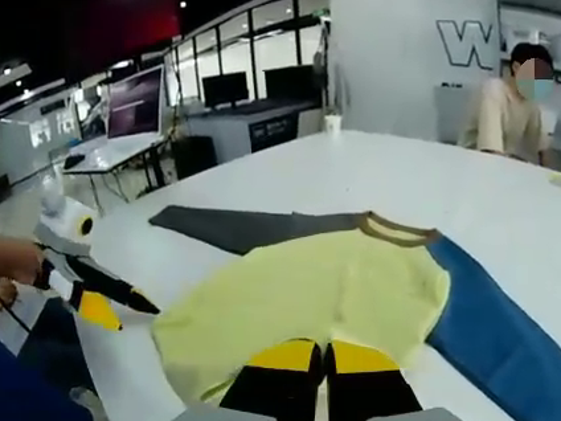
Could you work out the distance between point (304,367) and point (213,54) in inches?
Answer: 211.5 in
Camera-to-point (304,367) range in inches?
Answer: 3.2 in
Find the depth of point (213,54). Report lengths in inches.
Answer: 175.4 in
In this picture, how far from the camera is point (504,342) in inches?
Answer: 8.2 in
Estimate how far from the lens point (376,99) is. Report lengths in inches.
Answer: 105.2 in
